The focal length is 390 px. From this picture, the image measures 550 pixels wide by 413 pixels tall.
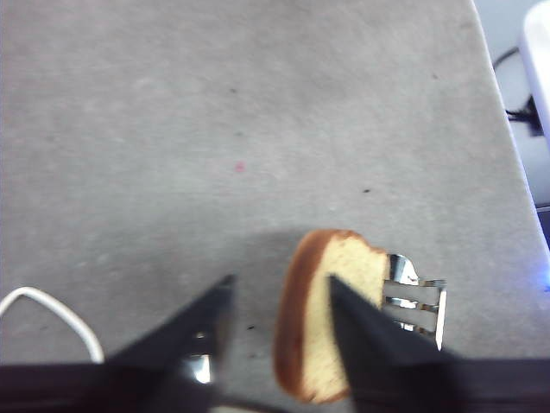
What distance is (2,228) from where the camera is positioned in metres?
0.486

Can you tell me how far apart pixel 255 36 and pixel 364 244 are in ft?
0.919

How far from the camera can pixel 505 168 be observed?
334 mm

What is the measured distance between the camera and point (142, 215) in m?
0.433

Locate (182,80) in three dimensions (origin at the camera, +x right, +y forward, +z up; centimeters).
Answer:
(-10.7, 45.6, 14.5)

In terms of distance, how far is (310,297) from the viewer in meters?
0.220

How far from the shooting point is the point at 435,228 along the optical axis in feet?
1.118

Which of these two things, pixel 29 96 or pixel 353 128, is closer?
pixel 353 128

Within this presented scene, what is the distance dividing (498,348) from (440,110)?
209 millimetres

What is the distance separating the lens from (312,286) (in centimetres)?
22.2

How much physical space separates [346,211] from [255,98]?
16.0 cm

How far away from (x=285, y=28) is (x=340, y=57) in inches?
2.96

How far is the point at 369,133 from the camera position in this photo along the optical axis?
377 millimetres

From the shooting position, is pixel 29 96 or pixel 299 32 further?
pixel 29 96

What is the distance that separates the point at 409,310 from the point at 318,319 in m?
0.142

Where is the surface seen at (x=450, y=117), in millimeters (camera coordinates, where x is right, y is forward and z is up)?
(160, 357, 81)

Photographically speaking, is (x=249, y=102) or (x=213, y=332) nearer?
(x=213, y=332)

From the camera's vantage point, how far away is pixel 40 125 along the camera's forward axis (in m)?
0.505

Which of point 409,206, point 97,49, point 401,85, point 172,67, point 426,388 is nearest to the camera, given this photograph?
point 426,388

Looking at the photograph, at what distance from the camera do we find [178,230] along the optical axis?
417mm

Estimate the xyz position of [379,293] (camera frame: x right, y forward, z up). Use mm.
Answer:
(87, 326, -72)

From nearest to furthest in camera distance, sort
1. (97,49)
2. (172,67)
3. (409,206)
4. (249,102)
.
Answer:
(409,206) → (249,102) → (172,67) → (97,49)

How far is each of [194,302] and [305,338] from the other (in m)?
0.125
